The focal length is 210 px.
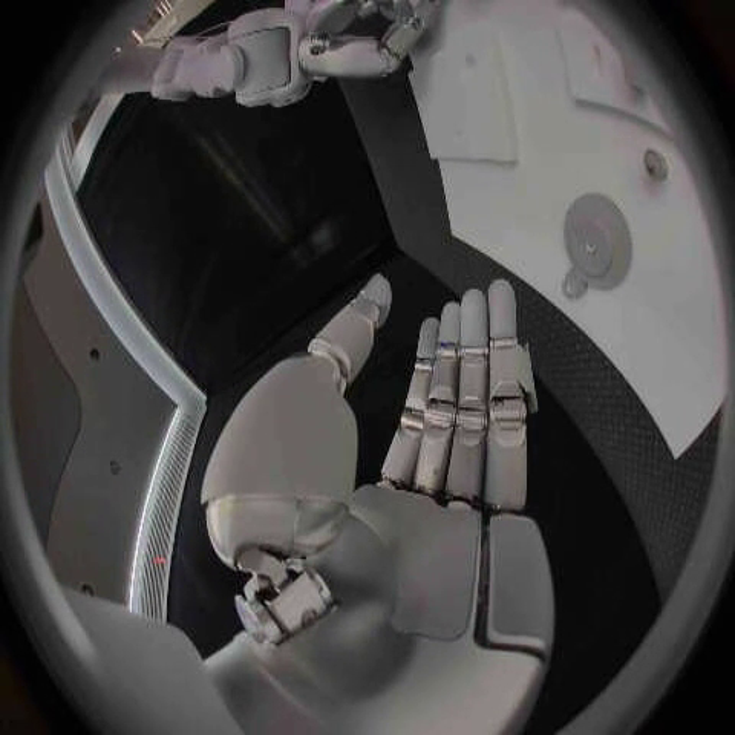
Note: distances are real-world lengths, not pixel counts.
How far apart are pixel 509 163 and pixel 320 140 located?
1.027 metres

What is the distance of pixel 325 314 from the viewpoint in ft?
4.631

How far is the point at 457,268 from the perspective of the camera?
0.359 metres

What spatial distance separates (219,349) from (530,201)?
5.886ft

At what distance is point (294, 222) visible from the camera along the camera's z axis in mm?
1010

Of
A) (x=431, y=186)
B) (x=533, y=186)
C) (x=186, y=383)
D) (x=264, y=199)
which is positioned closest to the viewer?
(x=533, y=186)

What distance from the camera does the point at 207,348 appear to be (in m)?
1.314

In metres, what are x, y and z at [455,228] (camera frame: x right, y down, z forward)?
(0.137, -0.183, 0.298)

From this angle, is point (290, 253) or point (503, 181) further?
point (290, 253)

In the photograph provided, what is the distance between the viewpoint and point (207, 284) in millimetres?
1030

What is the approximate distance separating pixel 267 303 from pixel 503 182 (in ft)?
4.606

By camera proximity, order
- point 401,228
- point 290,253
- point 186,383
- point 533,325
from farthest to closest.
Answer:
1. point 186,383
2. point 290,253
3. point 401,228
4. point 533,325

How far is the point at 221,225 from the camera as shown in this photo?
86.0cm

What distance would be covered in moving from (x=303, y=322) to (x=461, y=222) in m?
1.368

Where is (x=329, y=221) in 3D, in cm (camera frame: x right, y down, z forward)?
(-23.3, -67.2, 106.9)

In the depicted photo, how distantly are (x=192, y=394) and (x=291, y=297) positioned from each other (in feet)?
3.944

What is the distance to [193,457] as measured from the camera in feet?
4.222

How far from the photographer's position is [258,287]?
3.872 ft

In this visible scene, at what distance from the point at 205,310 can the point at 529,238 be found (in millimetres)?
1604

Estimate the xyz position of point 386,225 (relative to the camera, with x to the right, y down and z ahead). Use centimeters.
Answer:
(9.2, -68.7, 114.7)

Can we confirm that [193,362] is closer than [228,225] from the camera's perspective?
No

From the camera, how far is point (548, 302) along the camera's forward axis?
173 millimetres
